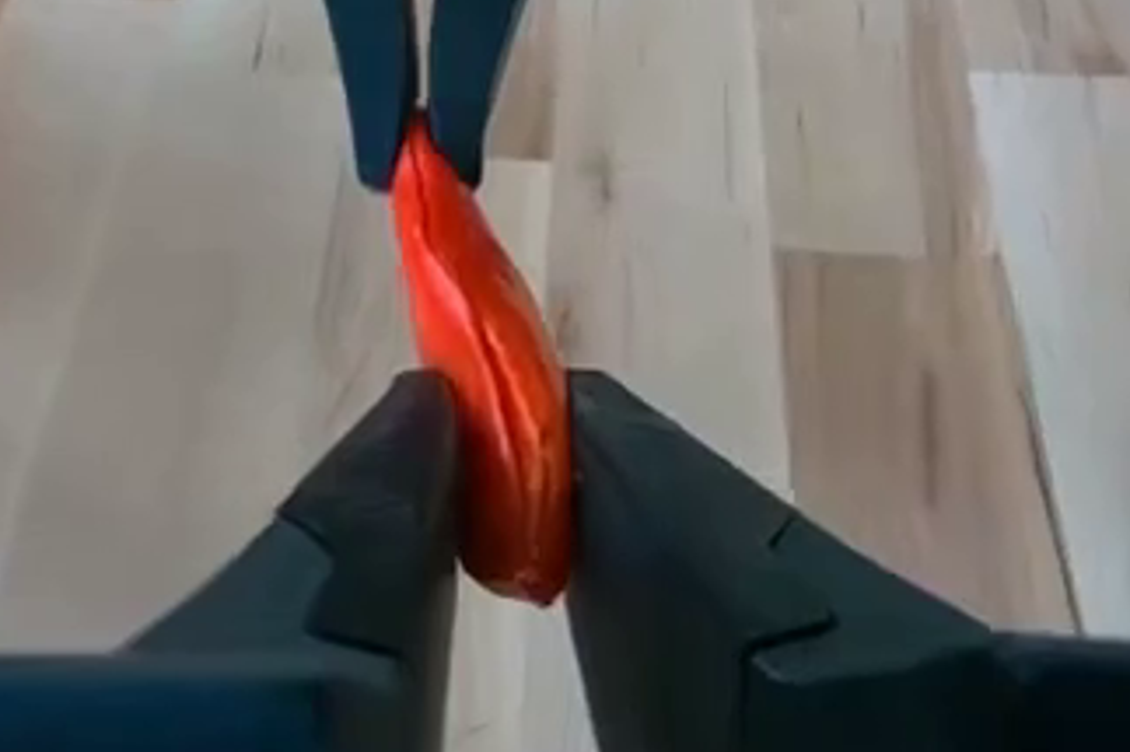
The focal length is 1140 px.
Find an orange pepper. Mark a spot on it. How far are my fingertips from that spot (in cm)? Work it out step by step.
Where the fingertips would meet: pixel (514, 431), depth ~ 11.0 cm
Orange pepper: pixel (484, 341), depth ~ 10.2 cm
Ahead = object depth - fingertip depth = 10.2 - 11.0 = -0.8 cm
Right of the fingertips ~ -0.3 cm
Down from the fingertips ~ -0.9 cm
Distance = sqrt(ahead**2 + right**2 + down**2) = sqrt((-0.8)**2 + (-0.3)**2 + (-0.9)**2) = 1.2 cm
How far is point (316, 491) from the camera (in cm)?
7.8
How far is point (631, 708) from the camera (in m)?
0.079
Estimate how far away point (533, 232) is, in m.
0.226
